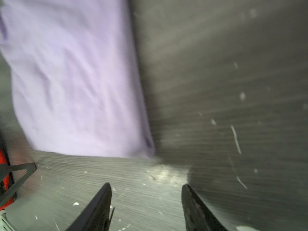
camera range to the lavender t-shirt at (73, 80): 10.8 centimetres.
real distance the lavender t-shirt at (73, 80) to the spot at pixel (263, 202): 15.7 centimetres.
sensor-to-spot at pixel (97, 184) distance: 15.4 centimetres.
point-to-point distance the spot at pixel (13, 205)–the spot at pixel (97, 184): 46.9 centimetres.
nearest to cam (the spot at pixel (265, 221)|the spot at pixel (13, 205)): The spot at pixel (265, 221).
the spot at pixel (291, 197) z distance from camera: 7.4 centimetres.
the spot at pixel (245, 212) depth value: 8.6 centimetres.
